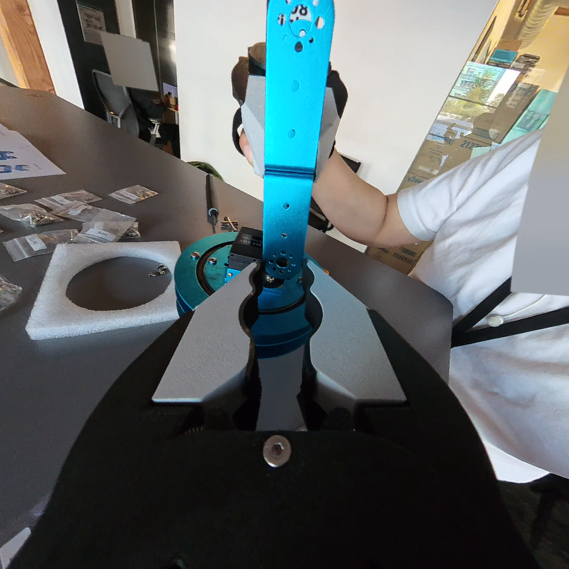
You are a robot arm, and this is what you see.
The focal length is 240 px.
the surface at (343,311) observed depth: 9 cm
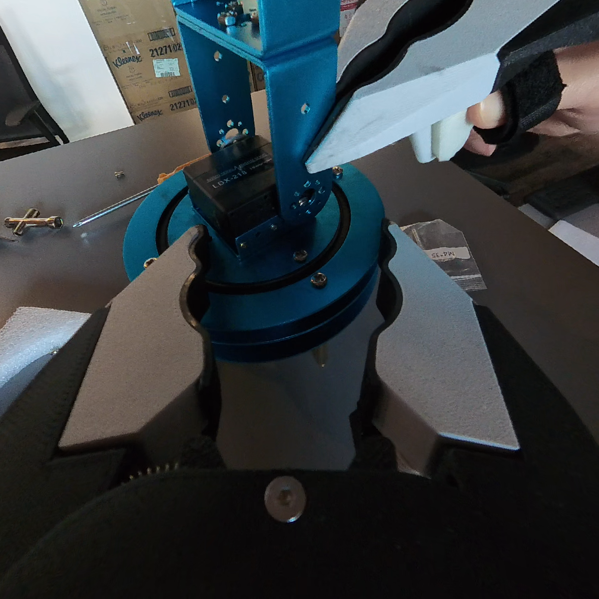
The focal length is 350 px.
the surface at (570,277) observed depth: 22 cm
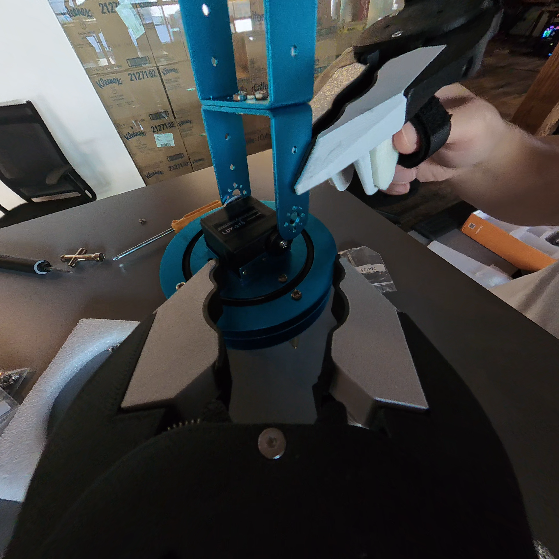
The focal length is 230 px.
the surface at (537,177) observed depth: 21 cm
